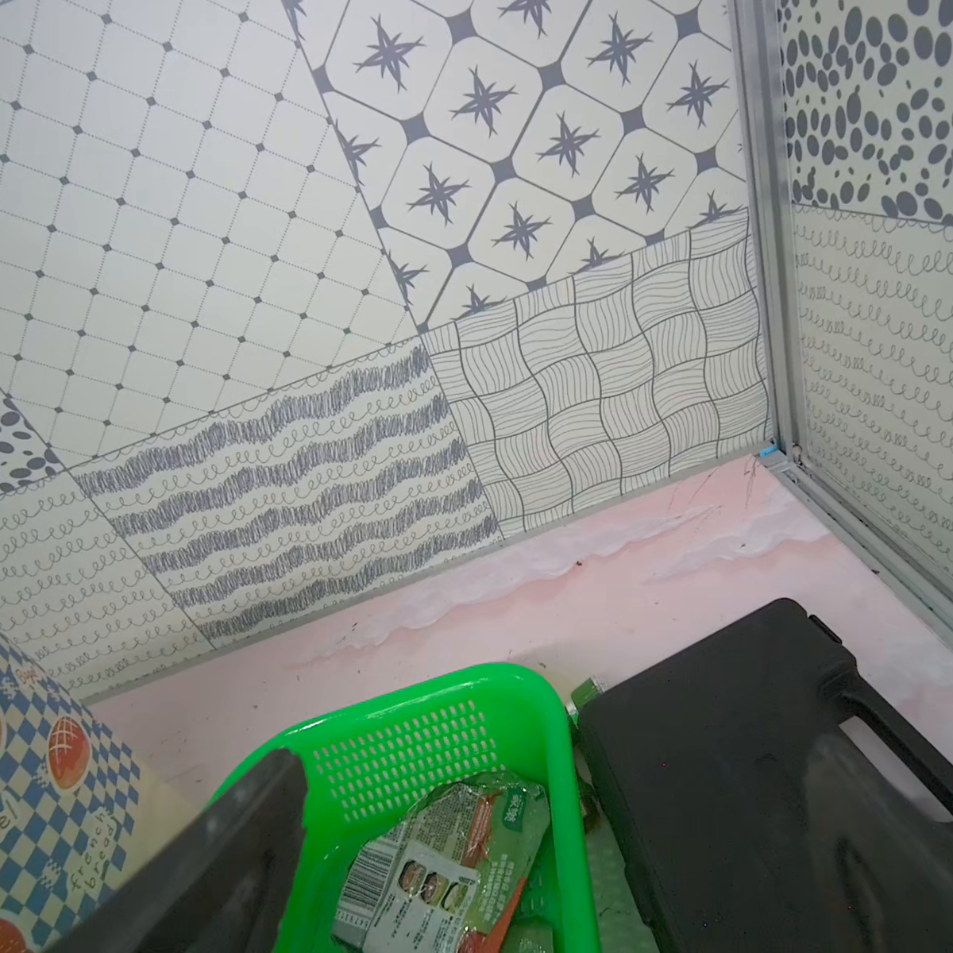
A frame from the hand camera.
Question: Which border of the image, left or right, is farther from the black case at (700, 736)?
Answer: left

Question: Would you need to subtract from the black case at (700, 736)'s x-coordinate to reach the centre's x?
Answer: yes

